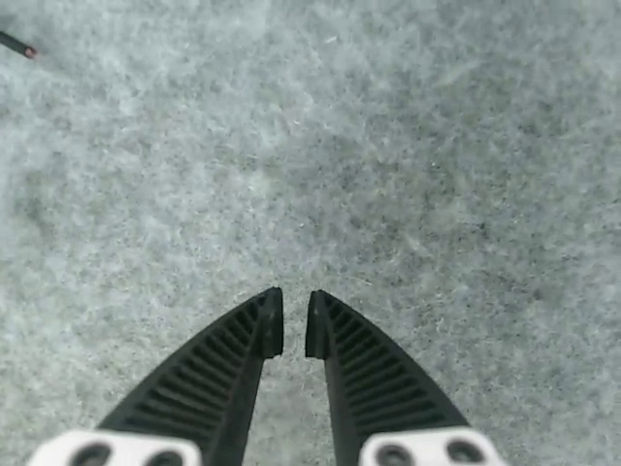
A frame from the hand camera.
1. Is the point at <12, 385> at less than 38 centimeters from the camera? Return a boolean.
True
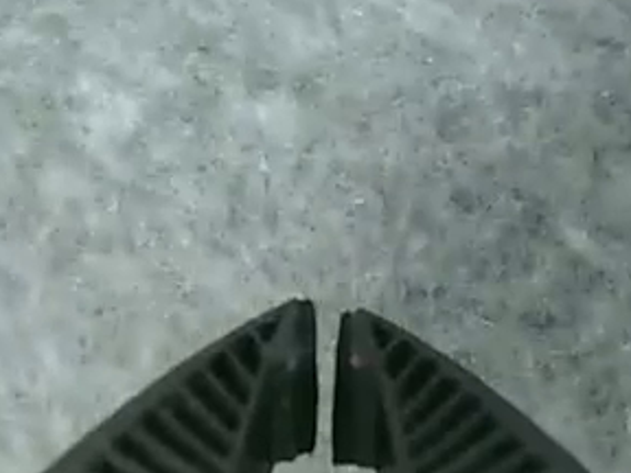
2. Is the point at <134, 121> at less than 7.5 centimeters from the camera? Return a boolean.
False
